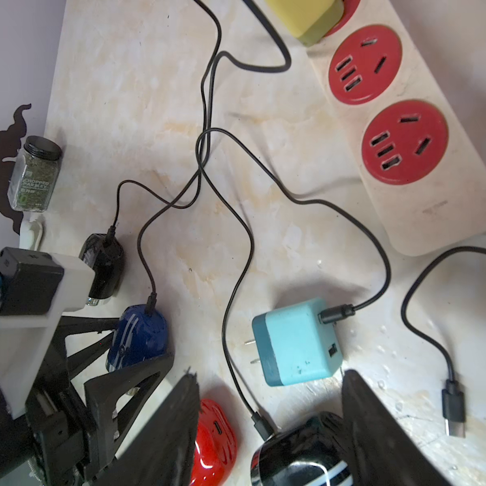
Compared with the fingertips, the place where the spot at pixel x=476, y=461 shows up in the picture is lower.
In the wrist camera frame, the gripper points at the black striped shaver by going down.
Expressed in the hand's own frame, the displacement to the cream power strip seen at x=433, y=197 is 0.073 m to the right, 0.047 m up and 0.054 m forward.
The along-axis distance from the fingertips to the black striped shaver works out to 0.022 m.
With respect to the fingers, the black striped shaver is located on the right.
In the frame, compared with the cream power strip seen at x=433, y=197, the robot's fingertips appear lower.
